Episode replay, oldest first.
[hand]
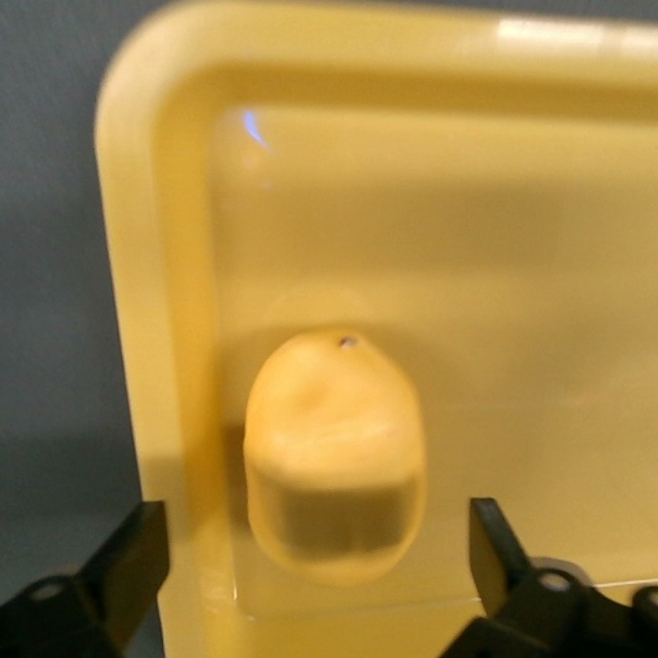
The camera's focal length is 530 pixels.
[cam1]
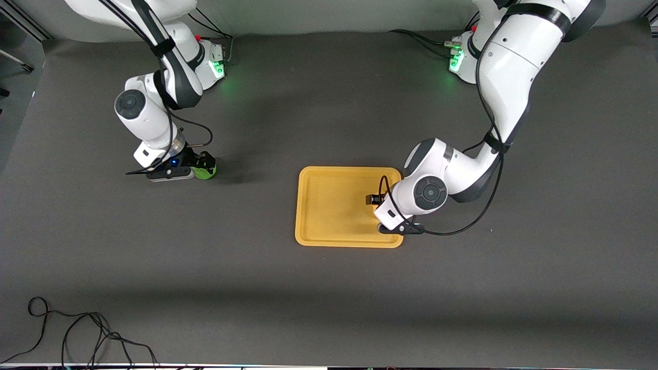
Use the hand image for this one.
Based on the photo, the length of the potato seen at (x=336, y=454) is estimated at 9 centimeters.
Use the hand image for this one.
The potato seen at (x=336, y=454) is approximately 6 centimeters in width.
